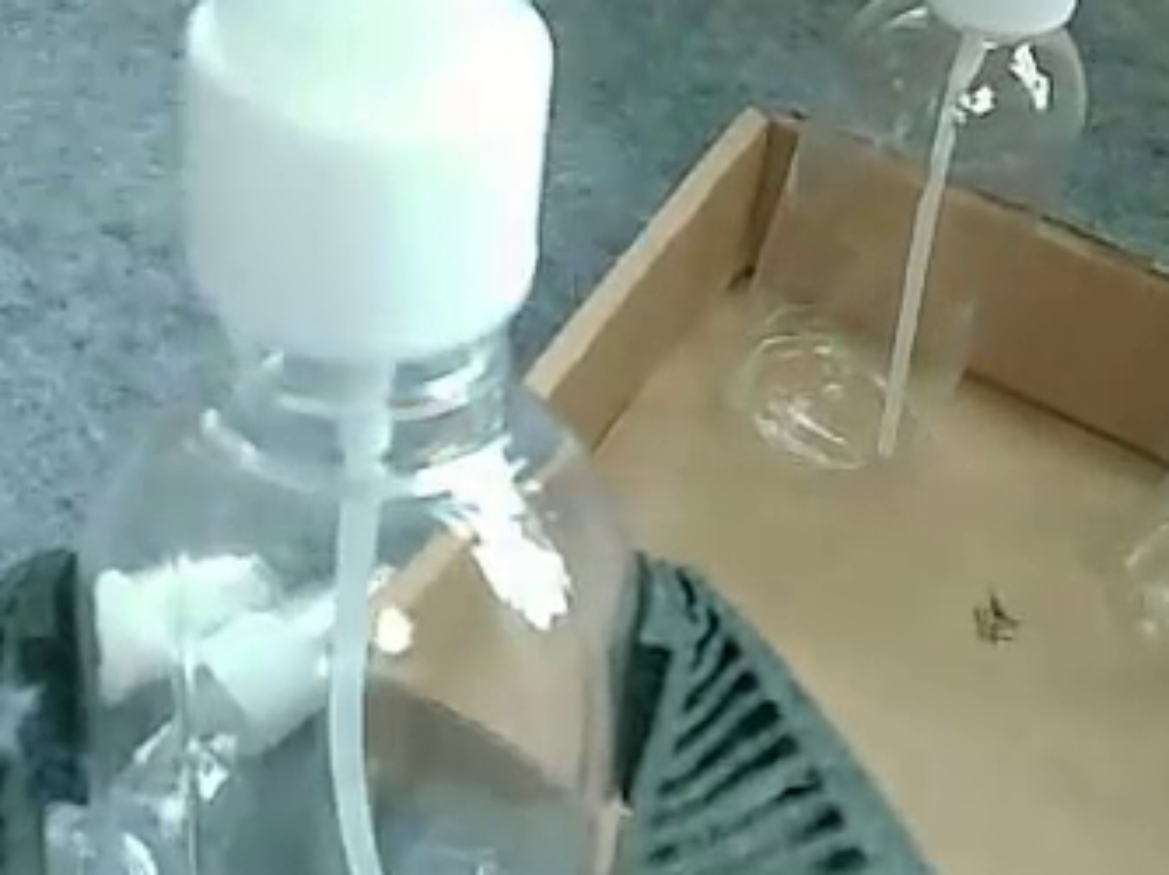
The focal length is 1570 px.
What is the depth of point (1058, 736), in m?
0.267
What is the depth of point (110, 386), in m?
0.304
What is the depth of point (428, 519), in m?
0.102
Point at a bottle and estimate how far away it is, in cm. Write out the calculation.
Position in the image: (964, 71)
Opposite edges: (843, 39), (1074, 142)
Span in the image = √((1074 − 843)² + (142 − 39)²) = 253 px
Physical span ≈ 3.9 cm
Depth = focal length × physical span ÷ span in the image = 1570 × 3.9 ÷ 253 = 24.2 cm
